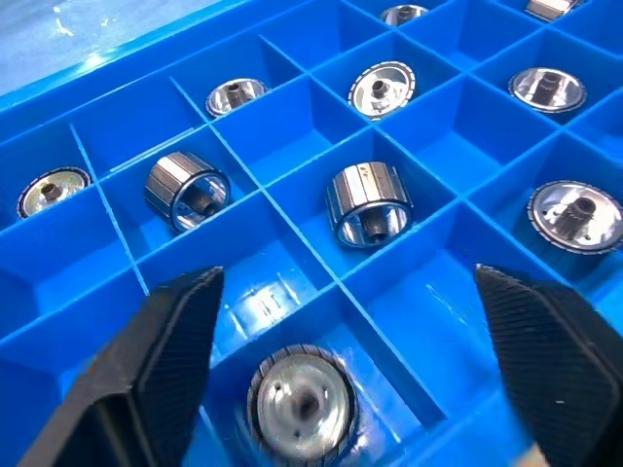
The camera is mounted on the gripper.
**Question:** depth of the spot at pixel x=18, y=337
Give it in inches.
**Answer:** 4.9 in.

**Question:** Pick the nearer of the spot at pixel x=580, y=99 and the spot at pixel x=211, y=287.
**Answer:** The spot at pixel x=211, y=287.

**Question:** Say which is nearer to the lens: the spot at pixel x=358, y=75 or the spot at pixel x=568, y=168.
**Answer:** The spot at pixel x=568, y=168.

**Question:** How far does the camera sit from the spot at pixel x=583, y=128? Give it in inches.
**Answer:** 6.3 in.

